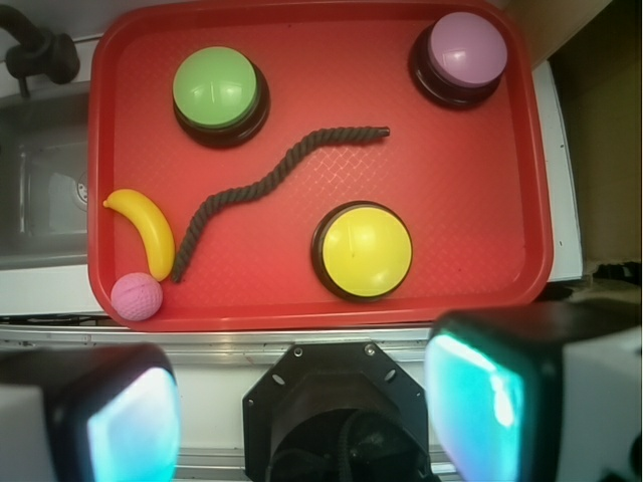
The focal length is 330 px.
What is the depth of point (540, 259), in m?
0.29
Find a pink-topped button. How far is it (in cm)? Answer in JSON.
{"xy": [464, 51], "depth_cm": 27.0}
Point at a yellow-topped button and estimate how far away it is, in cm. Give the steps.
Position in the image: (364, 251)
Edges: (313, 250), (411, 250)
Size in the image = 411 - 313 = 98 px
True size ≈ 7.8 cm
Distance from the camera = focal length · true size / size in the image = 330 · 7.8 / 98 = 26.3 cm
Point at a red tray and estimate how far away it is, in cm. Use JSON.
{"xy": [482, 202], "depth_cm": 30.2}
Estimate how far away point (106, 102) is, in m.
0.30
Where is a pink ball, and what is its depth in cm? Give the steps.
Position in the image: (137, 297)
Edges: (119, 279), (154, 315)
Size in the image = √((154 - 119)² + (315 - 279)²) = 50 px
True size ≈ 4.1 cm
Distance from the camera = focal length · true size / size in the image = 330 · 4.1 / 50 = 27.1 cm
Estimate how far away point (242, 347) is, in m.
0.28
